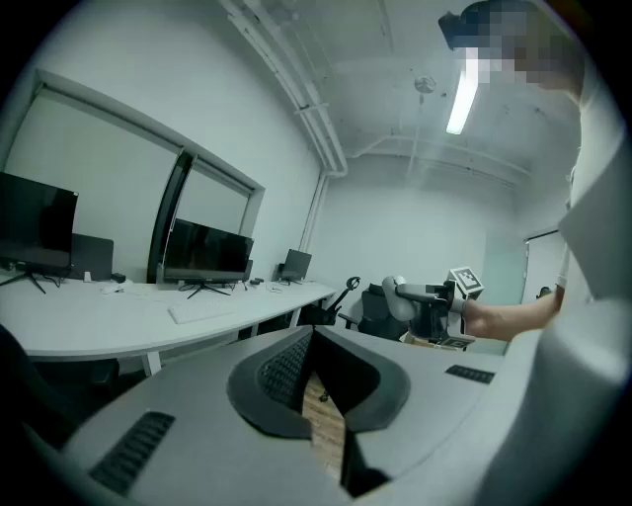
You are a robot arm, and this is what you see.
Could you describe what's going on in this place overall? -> This is a pale-walled office or lab with a long white desk holding several dark monitors beneath the windows. A person with a blurred face stands on the right, reaching toward a piece of grey and black equipment with a patterned black-and-white cube. A dark gripper-like shape sits in the foreground over a light desk surface.
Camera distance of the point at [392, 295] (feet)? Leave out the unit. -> 1.0
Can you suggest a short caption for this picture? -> Fisheye view of an office with robot equipment
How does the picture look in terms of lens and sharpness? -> It is a slightly soft wide-angle fisheye view with dark, rounded corners.
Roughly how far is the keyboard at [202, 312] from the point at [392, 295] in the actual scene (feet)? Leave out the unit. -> 2.9
